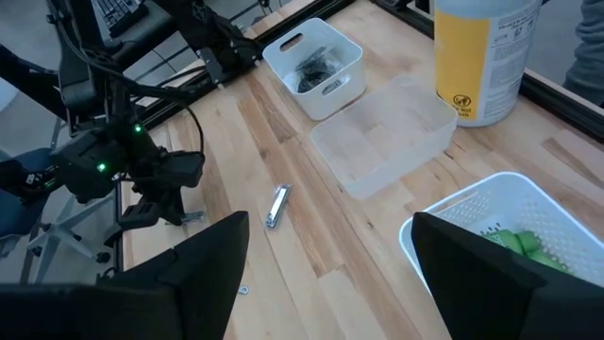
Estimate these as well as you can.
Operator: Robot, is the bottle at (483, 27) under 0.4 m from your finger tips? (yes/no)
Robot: Yes
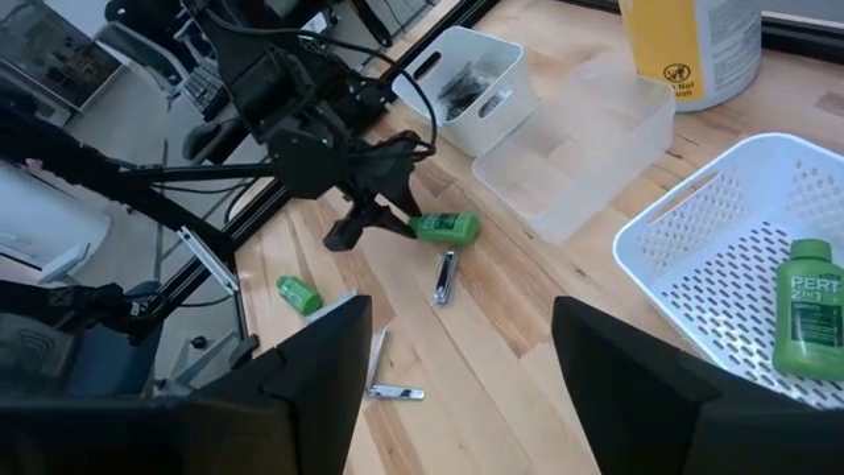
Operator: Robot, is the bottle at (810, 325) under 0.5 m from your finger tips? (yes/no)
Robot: Yes
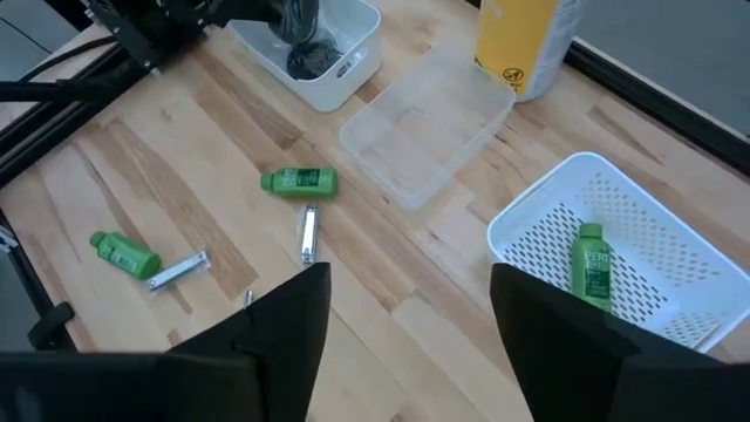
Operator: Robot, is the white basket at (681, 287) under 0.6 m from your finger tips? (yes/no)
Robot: Yes
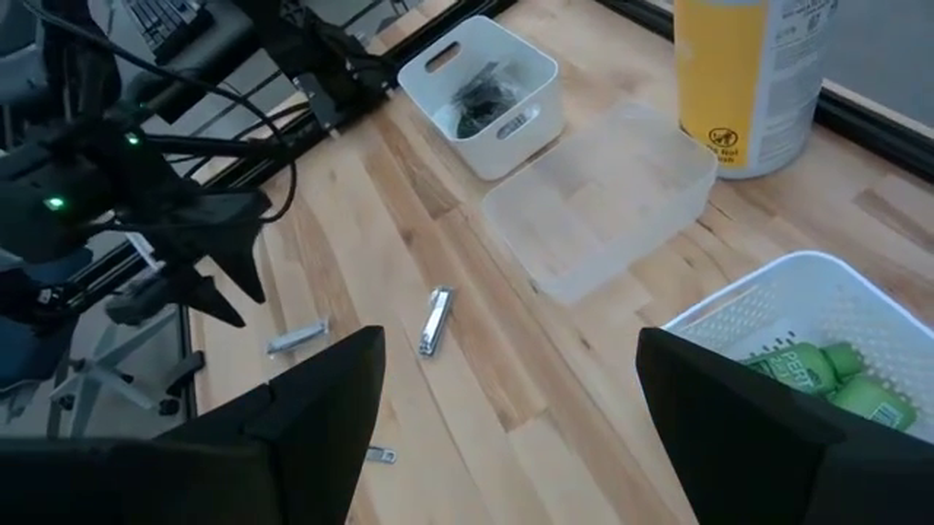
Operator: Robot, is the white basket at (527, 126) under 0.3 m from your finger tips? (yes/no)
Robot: No
